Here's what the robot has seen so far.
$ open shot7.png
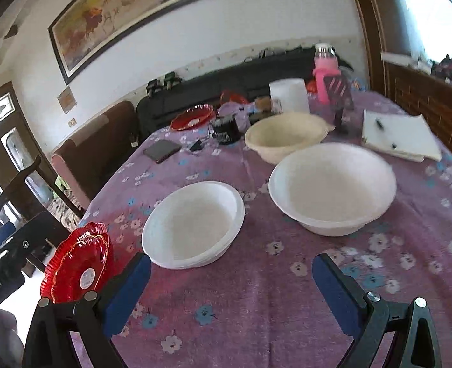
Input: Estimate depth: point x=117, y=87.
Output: Around 1.622 m
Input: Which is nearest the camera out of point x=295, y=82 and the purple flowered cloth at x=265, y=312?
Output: The purple flowered cloth at x=265, y=312
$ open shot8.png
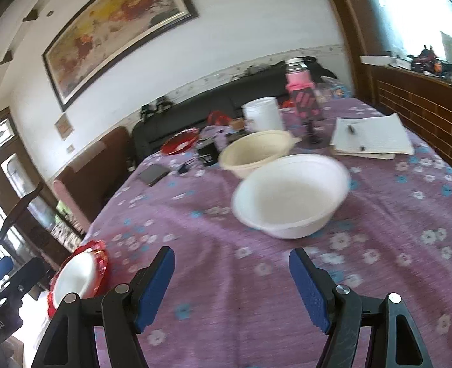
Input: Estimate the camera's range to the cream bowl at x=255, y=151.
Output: Around 0.418 m
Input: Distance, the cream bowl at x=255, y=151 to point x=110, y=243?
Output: Around 0.390 m
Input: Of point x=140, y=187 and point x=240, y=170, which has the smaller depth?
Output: Point x=240, y=170
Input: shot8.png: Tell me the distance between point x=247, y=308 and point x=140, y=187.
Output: Around 0.506 m
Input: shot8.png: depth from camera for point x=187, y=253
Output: Around 0.281 m
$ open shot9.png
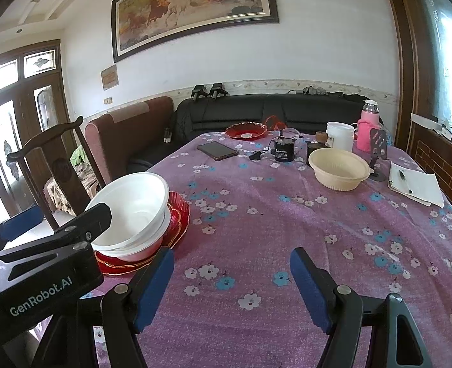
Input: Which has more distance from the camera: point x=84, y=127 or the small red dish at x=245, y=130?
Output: Point x=84, y=127
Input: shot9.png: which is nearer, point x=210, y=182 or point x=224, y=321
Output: Point x=224, y=321
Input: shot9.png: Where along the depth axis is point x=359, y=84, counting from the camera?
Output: Around 1.315 m
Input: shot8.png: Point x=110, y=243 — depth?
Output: Around 0.378 m
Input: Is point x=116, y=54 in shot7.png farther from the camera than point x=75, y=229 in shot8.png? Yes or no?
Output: Yes
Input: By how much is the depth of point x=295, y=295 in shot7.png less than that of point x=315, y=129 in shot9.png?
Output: 1.246 m
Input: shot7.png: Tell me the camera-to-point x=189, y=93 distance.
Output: Around 1.435 m
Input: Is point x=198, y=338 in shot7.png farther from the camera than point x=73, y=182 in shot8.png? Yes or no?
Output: No
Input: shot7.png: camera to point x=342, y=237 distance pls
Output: Around 0.189 m
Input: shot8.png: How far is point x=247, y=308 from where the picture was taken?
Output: Around 0.179 m
